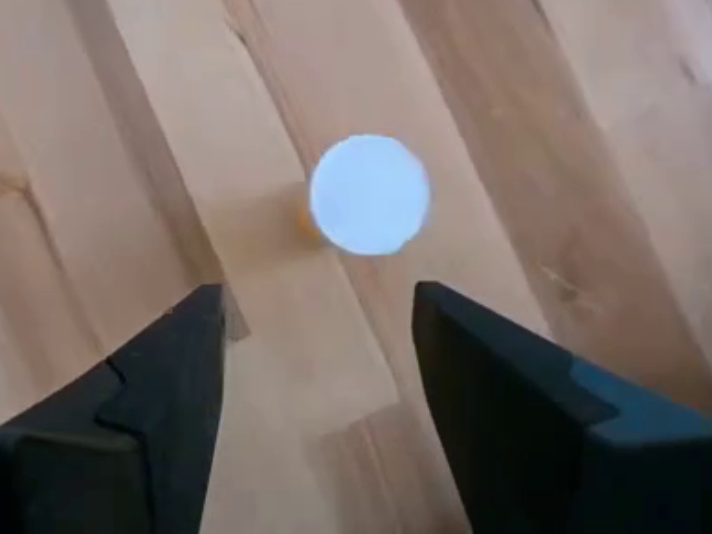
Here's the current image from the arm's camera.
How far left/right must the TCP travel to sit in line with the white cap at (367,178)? Around 0.4 in to the right.
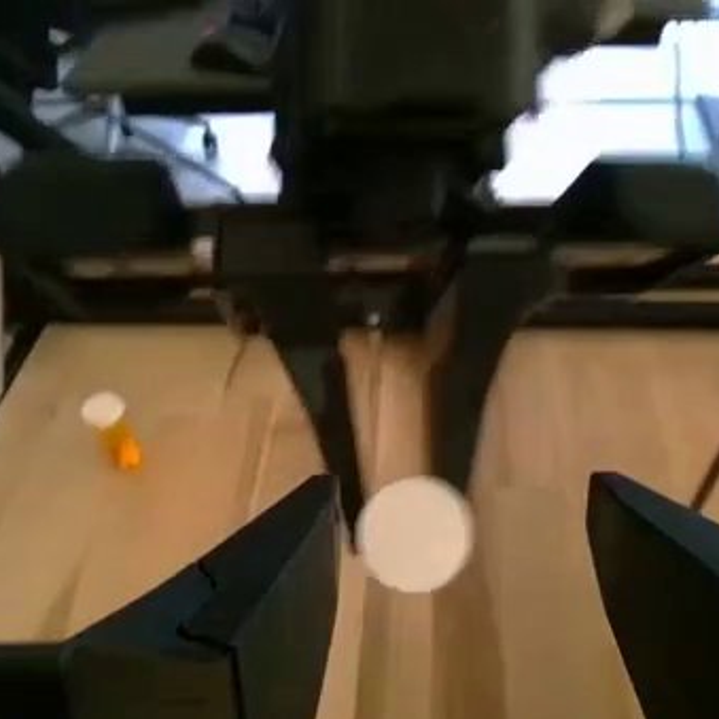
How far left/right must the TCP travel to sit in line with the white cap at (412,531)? Around 0.4 in to the left.
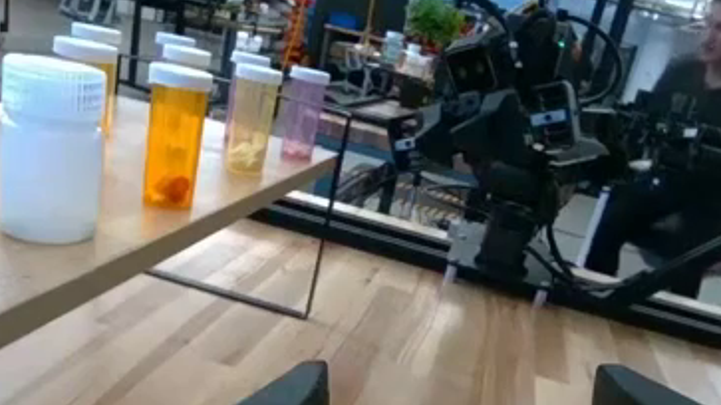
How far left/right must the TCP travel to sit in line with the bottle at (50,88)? Around 5.1 in to the left.
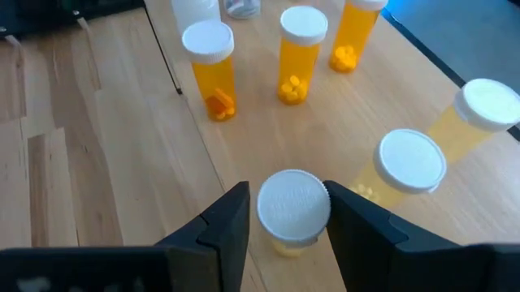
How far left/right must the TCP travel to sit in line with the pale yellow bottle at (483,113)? Around 3.4 in to the right.
